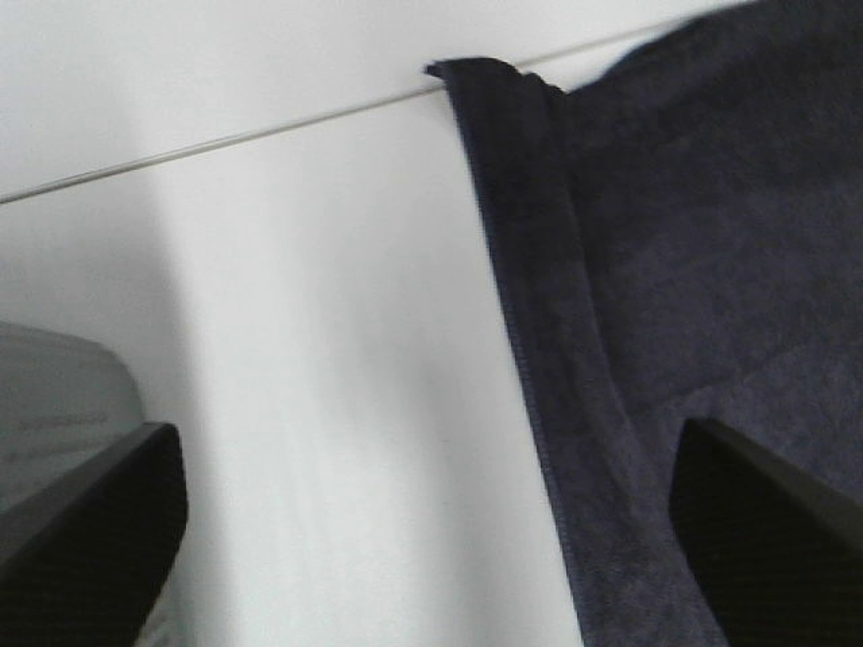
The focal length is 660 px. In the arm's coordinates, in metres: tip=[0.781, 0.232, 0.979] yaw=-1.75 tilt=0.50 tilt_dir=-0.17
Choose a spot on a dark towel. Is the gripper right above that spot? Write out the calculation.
Dark towel: pixel (672, 205)
Going straight down, the gripper lands at: (421, 411)
Offset right in the picture ≈ 0.143 m
Offset up in the picture ≈ 0.120 m
Picture right, in the arm's axes = (cos(yaw), sin(yaw)) = (cos(-1.75), sin(-1.75)) = (-0.178, -0.984)
Picture up, in the arm's axes = (-sin(yaw), cos(yaw)) = (0.984, -0.178)
Move = offset right × picture right + offset up × picture up = 0.143 × (-0.178, -0.984) + 0.120 × (0.984, -0.178) = (0.093, -0.162) m
New position = tip + move = (0.781, 0.232) + (0.093, -0.162) = (0.874, 0.070) m
Distance to move = √(0.093² + (-0.162)²) = 0.187 m
Lined up (within 0.02 m)? 0.187 ≥ 0.02, so no
